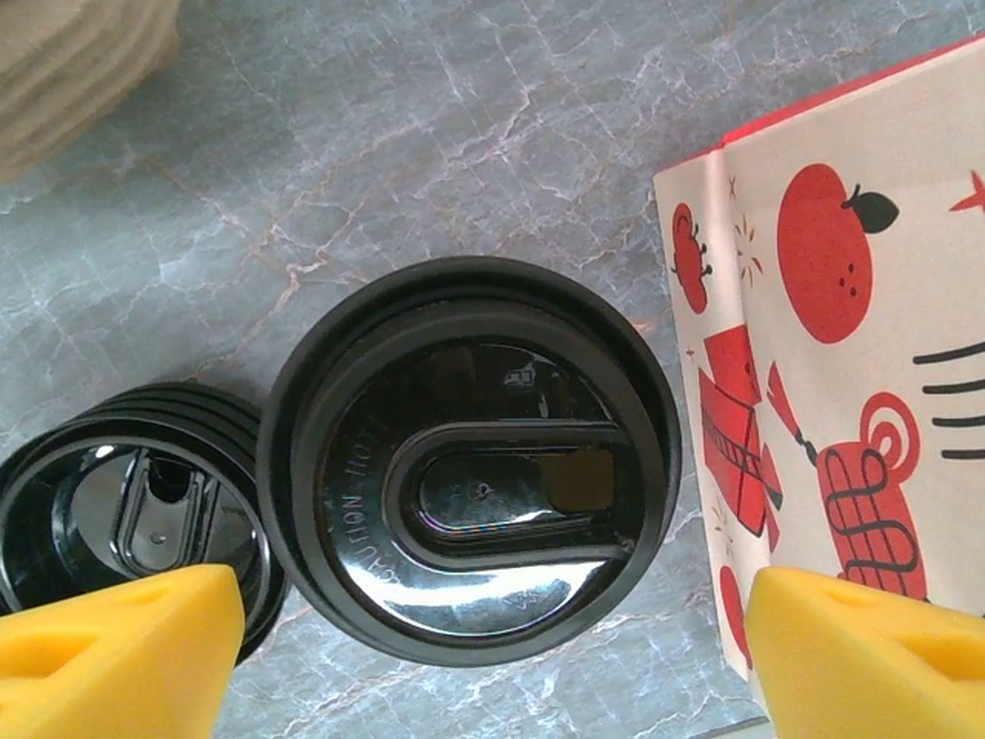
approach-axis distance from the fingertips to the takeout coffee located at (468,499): 0.027 m
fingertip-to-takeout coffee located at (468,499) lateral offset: left: 0.005 m
